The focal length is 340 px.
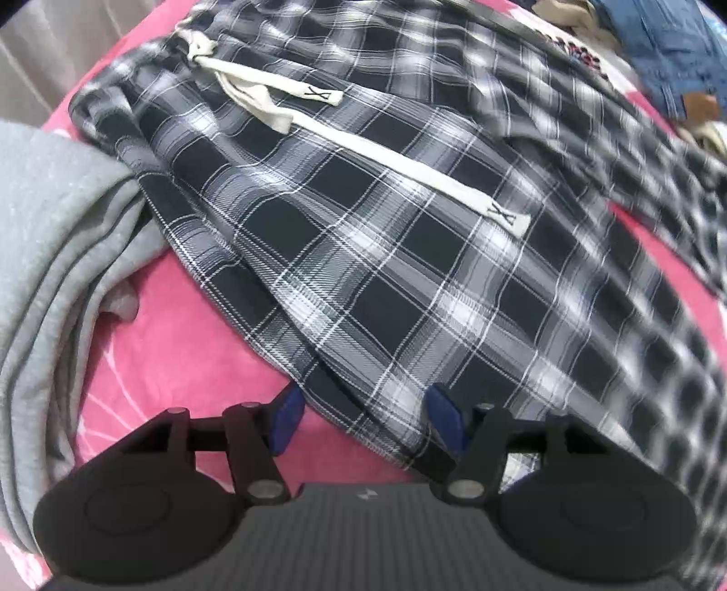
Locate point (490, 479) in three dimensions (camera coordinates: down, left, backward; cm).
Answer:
(3.5, -2.6, -6.2)

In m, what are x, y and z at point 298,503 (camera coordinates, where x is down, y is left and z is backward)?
(0.036, 0.012, -0.056)

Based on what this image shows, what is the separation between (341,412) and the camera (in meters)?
0.14

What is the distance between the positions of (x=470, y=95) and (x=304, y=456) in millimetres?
251

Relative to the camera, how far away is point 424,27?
8.43 inches

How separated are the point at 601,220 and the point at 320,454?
0.809ft

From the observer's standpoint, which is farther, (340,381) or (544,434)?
(340,381)

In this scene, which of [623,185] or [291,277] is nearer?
[291,277]

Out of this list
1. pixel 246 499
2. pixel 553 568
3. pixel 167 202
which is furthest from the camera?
pixel 167 202

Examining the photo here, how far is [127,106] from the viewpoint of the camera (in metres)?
0.14

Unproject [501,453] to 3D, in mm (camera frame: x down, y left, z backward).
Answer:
(34, -33, -72)

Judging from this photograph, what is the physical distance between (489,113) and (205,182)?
0.19 m

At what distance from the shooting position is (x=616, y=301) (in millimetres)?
181

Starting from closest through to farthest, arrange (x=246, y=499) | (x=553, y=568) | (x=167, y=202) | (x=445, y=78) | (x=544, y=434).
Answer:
1. (x=553, y=568)
2. (x=246, y=499)
3. (x=544, y=434)
4. (x=167, y=202)
5. (x=445, y=78)

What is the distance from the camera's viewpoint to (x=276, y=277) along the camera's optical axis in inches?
5.77

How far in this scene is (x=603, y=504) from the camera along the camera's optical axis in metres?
0.05

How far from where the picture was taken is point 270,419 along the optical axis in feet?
0.32

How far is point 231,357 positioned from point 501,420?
0.12 m

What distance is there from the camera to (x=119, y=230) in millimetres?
137

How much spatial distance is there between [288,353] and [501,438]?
9.8 centimetres

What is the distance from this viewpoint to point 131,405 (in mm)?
143
